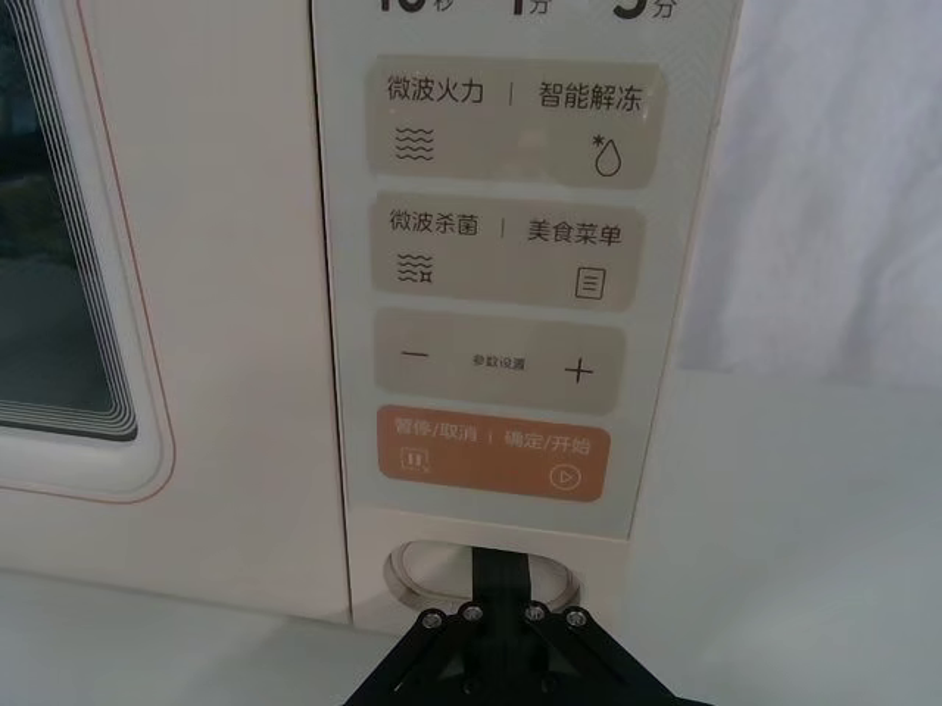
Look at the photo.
**Question:** Figure out the length of the orange key. In inches, please.
**Answer:** Roughly 2.3 inches

**Question:** Tell me the distance from the viewpoint to the button. In inches, please.
**Answer:** Roughly 6.6 inches

